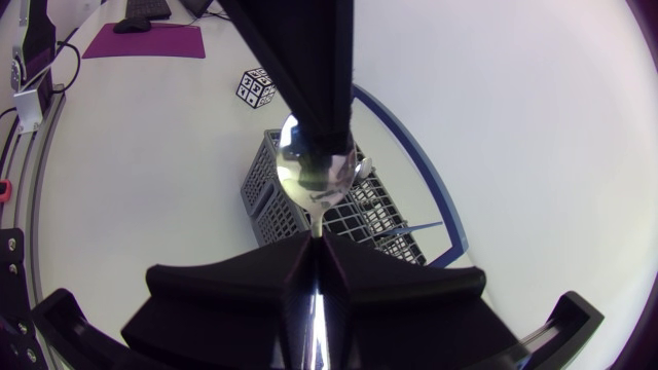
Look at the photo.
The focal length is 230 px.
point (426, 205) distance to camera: 23.5 inches
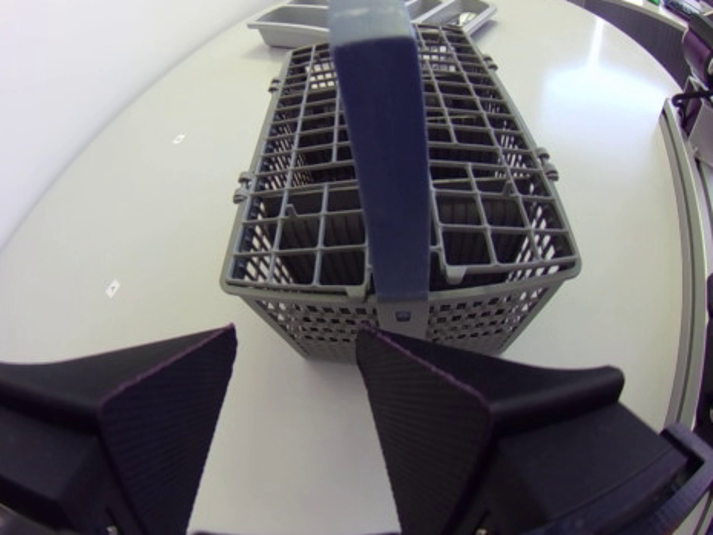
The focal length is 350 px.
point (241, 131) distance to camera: 15.4 inches
